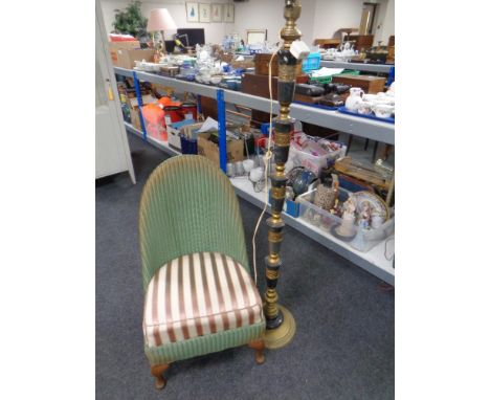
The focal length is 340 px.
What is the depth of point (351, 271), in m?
1.939
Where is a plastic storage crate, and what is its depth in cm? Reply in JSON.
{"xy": [334, 221], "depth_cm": 199.5}
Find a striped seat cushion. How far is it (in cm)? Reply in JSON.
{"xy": [199, 298], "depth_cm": 132.7}
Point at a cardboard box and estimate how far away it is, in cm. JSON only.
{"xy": [215, 151], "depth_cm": 263.5}
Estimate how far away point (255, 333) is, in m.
1.370
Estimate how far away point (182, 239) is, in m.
1.523
